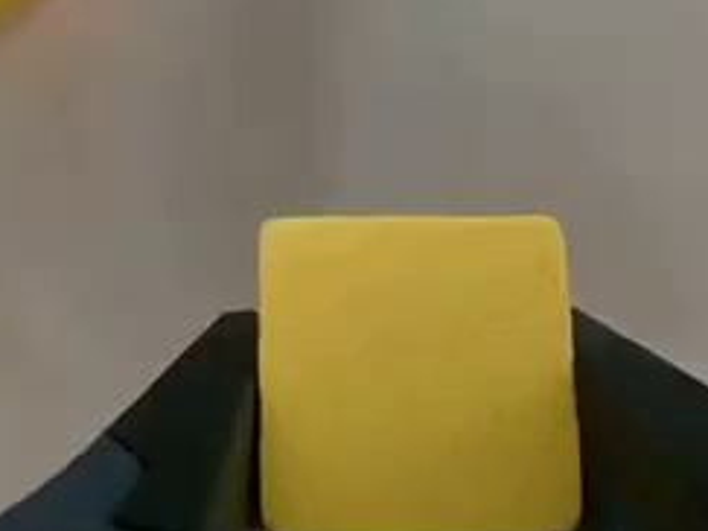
(1) how far away is the spot at pixel (187, 240) from the camera in this shot
Solution: Judging by eye, the spot at pixel (187, 240) is 24.2 cm from the camera.
(2) Check if the spot at pixel (365, 258) is closer to camera than the spot at pixel (123, 214).
Solution: Yes
(3) From where this photo was taken, how far away is the spot at pixel (563, 147)?
Solution: The camera sees the spot at pixel (563, 147) at a depth of 22.8 cm.
(4) The spot at pixel (464, 86) closer than the spot at pixel (496, 339)?
Solution: No
(5) Can you estimate how far the spot at pixel (187, 240) is from the spot at pixel (123, 214)?
Solution: Measured point to point, the spot at pixel (123, 214) and the spot at pixel (187, 240) are 2.3 cm apart.
(6) What's the depth of the spot at pixel (173, 334) in this frame?
Solution: The spot at pixel (173, 334) appears at a camera distance of 23.0 cm.
(7) How far do you reckon the spot at pixel (563, 147) is from the spot at pixel (365, 258)?
Solution: Straight-line distance, the spot at pixel (563, 147) to the spot at pixel (365, 258): 14.9 cm.
